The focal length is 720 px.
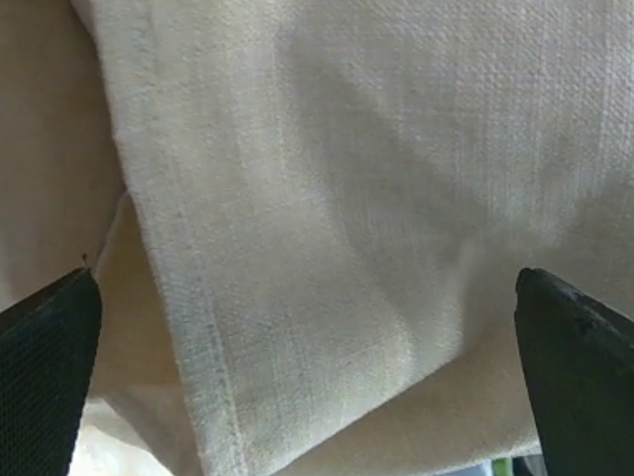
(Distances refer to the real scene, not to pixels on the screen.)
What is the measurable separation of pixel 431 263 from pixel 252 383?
44mm

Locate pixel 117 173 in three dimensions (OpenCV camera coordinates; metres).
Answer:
(-0.077, -0.025, 0.276)

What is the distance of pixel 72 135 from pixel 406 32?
0.16m

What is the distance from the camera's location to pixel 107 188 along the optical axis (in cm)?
26.9

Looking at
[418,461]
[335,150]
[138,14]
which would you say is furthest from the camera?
[418,461]

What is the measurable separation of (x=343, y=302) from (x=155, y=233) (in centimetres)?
4.3

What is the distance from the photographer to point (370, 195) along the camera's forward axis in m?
0.15

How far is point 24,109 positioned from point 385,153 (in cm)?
14.2

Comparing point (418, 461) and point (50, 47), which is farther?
point (50, 47)

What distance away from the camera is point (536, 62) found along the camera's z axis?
0.434ft

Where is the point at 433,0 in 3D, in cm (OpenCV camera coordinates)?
(2.2, -4.4, 13.2)

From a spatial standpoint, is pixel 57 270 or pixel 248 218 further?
pixel 57 270

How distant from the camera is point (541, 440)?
0.14 meters

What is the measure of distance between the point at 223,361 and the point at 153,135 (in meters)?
0.05

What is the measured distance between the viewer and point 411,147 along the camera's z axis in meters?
0.14

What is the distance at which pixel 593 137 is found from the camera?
13.5cm

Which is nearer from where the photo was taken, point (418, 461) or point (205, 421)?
point (205, 421)

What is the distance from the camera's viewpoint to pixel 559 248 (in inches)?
5.76

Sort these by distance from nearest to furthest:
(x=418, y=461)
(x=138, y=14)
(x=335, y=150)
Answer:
(x=138, y=14) < (x=335, y=150) < (x=418, y=461)

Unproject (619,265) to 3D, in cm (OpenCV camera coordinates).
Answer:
(6.0, 0.5, 14.3)

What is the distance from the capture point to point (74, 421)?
0.438ft

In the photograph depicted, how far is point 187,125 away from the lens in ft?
0.43

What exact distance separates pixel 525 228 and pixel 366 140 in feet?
0.12
